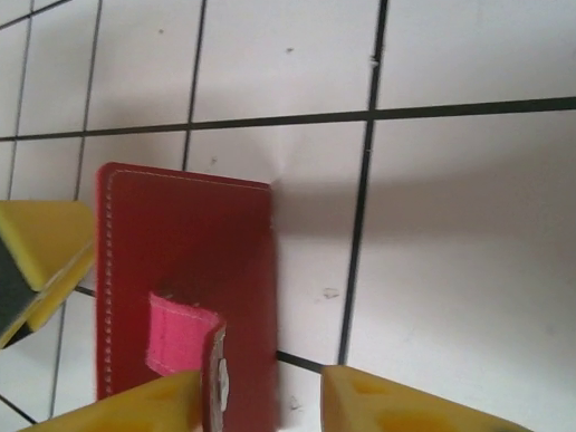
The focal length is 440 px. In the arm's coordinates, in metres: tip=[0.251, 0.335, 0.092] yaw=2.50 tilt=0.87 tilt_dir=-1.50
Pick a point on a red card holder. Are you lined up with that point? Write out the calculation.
Red card holder: pixel (188, 247)
Going straight down, the gripper lands at: (401, 352)
Error right in the picture: about -0.048 m
Error up in the picture: about 0.036 m
Picture right, in the arm's axes = (cos(yaw), sin(yaw)) = (cos(2.50), sin(2.50)) = (-0.801, 0.598)
Picture up, in the arm's axes = (-sin(yaw), cos(yaw)) = (-0.598, -0.801)
Move = error right * picture right + error up * picture up = -0.048 * (-0.801, 0.598) + 0.036 * (-0.598, -0.801) = (0.017, -0.058) m
Goal = tip + move = (0.251, 0.335) + (0.017, -0.058) = (0.268, 0.277) m
Length of the move = sqrt(0.017^2 + (-0.058)^2) = 0.060 m
Lined up (within 0.02 m)? 0.060 >= 0.02, so no
